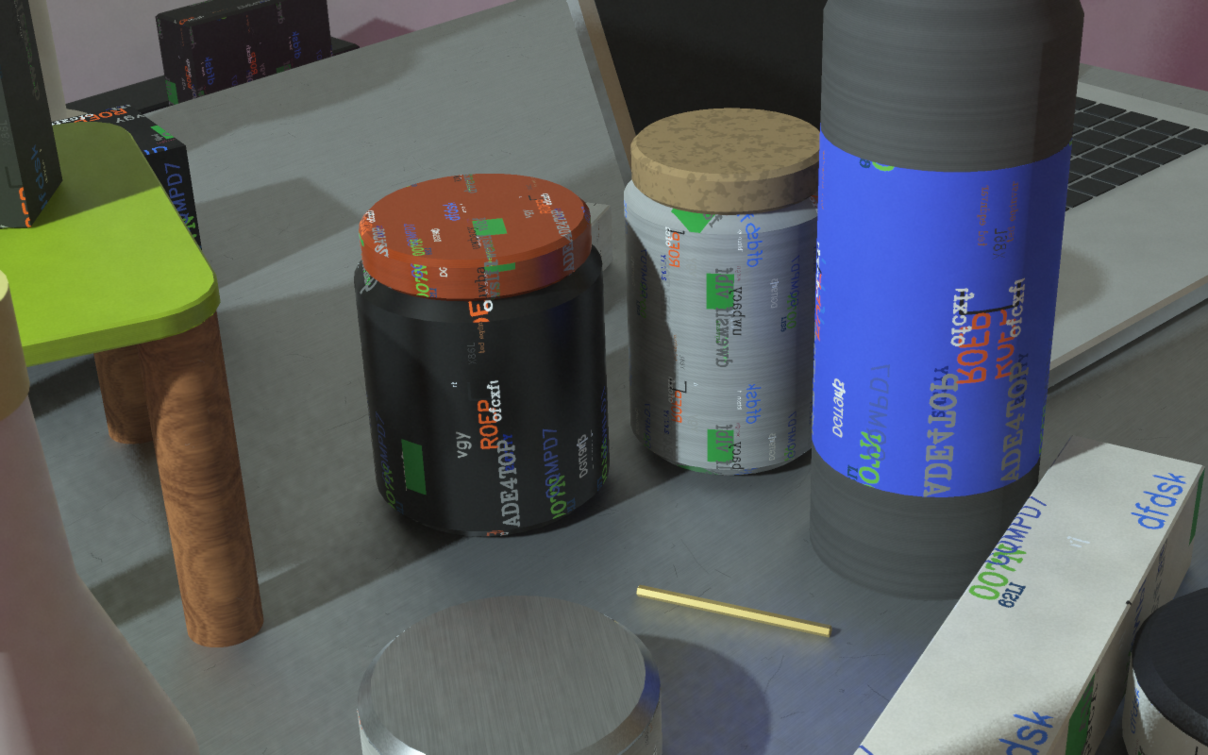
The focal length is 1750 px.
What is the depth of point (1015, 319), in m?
0.530
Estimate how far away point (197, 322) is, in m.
0.509
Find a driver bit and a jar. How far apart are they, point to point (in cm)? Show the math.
Driver bit: pixel (734, 611), depth ≈ 56.7 cm
Jar: pixel (483, 352), depth ≈ 57.5 cm
Difference across the image ≈ 11.7 cm
Depth difference = 57.5 − 56.7 = 0.8 cm
Straight-line distance = √(difference across the image² + depth difference²) = √(11.7² + 0.8²) = 11.7 cm
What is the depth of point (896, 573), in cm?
57.1
